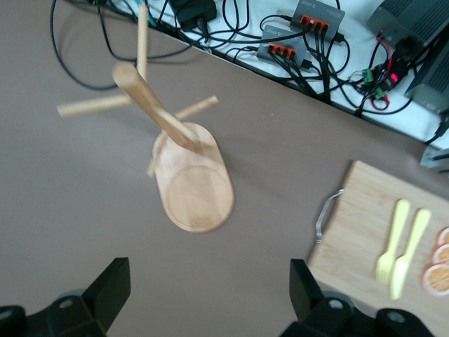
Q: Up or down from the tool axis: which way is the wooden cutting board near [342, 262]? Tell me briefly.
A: The gripper should go down.
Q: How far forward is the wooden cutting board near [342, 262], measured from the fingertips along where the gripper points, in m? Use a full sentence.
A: To be level with the wooden cutting board near [342, 262], the gripper must still advance 0.326 m.
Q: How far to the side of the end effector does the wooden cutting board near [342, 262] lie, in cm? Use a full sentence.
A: To be in line with the wooden cutting board near [342, 262], the fingertips should slide 22.3 cm to the right.
